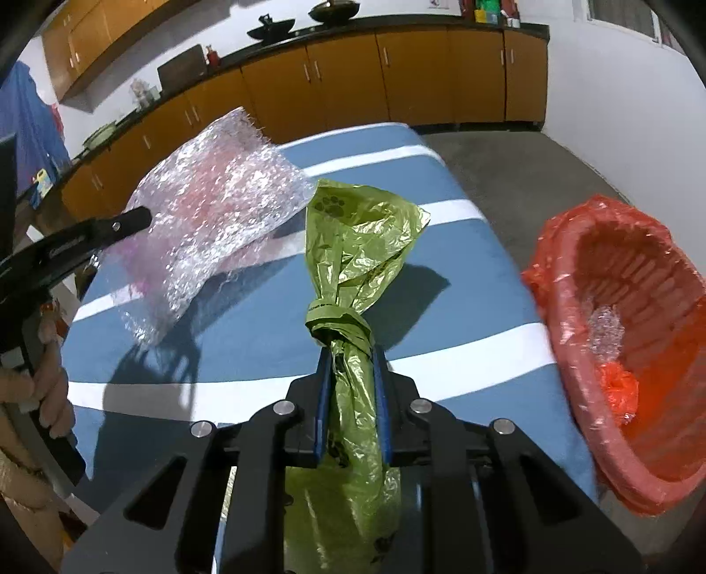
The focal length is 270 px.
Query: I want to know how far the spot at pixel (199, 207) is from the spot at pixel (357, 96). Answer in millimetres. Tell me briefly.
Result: Approximately 1494 mm.
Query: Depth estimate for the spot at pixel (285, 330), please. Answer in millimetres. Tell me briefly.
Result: Roughly 173 mm.
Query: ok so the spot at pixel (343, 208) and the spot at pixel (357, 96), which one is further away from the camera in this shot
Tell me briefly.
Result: The spot at pixel (357, 96).
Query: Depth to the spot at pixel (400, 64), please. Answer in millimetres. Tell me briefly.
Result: It's roughly 1115 mm from the lens.
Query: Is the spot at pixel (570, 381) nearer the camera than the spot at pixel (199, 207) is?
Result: Yes.
